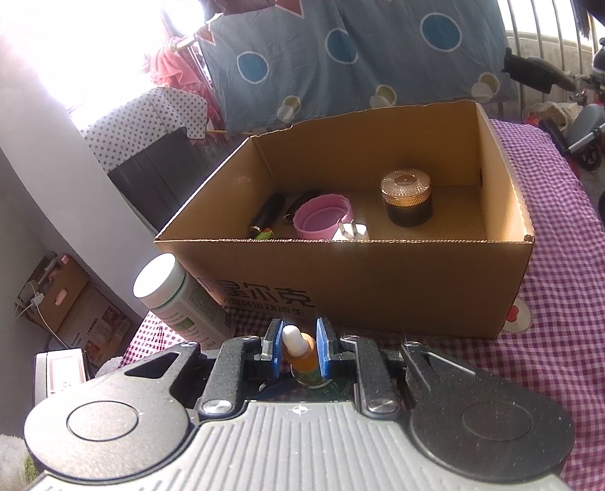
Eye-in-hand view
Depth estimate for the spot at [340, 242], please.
Roughly 151mm
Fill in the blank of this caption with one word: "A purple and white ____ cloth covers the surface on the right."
Checkered
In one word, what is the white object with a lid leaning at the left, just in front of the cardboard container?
Bottle
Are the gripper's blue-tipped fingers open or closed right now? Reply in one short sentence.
The gripper's fingers are closed around a small bottle.
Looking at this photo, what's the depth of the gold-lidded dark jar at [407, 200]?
Roughly 259mm
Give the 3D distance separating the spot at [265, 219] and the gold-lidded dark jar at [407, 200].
Roughly 185mm
